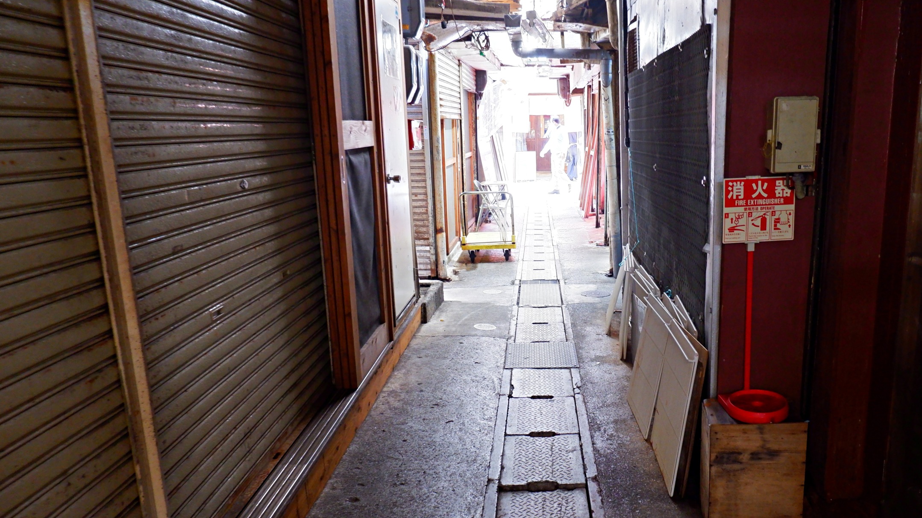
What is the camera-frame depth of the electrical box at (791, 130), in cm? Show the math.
Edges: (791, 96), (791, 173)
Physical size parallel to the image plane ≈ 26.3 cm
Size in the image = 173 - 96 = 77 px
Focal length ≈ 700 px
Depth = focal length × physical size / size in the image = 700 × 26.3 / 77 = 239.1 cm
